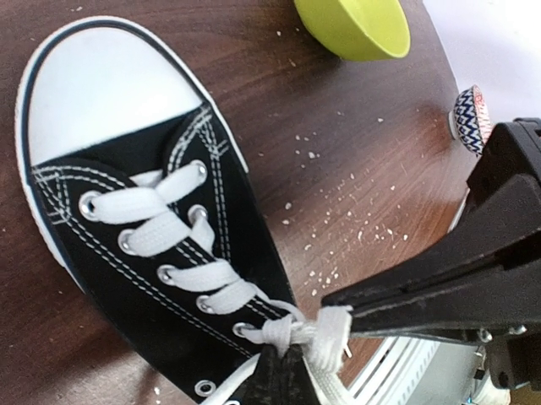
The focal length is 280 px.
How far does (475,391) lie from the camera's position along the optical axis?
1.566ft

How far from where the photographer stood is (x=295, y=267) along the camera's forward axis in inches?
6.86

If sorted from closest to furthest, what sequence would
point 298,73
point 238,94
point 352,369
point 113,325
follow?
point 113,325, point 238,94, point 298,73, point 352,369

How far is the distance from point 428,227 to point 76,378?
1.131ft

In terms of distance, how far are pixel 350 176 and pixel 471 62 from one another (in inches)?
19.02

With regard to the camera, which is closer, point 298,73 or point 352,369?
point 298,73

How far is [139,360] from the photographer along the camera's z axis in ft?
0.371

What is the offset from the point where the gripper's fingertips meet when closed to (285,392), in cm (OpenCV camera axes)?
(0.1, -0.4, -2.8)

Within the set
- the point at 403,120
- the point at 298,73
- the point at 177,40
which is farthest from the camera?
the point at 403,120

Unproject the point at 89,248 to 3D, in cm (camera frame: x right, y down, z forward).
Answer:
(-6.1, 1.2, 7.8)

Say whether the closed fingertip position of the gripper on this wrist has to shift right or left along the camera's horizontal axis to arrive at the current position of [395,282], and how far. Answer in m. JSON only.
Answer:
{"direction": "right", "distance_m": 0.031}

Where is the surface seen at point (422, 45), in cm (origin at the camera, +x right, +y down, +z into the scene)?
(22.2, -25.6, 35.0)

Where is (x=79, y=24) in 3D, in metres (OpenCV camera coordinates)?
(-0.070, -0.066, 0.069)

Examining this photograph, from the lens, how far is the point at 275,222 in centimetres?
16.6

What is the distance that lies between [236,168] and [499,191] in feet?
0.329

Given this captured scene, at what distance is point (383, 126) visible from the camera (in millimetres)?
247

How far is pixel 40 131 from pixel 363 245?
21.7 cm

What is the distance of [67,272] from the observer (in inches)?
3.82

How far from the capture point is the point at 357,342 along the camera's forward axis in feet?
0.700

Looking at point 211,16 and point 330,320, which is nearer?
point 330,320

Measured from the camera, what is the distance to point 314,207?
18.6 cm

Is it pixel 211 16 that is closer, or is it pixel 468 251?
pixel 468 251

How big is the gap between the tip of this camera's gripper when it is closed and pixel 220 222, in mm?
58

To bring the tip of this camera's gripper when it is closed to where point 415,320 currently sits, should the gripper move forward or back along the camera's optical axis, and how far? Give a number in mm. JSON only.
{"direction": "back", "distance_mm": 26}

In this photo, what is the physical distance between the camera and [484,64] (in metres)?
0.416

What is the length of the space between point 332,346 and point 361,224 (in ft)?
0.510

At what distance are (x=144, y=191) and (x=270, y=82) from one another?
0.121m
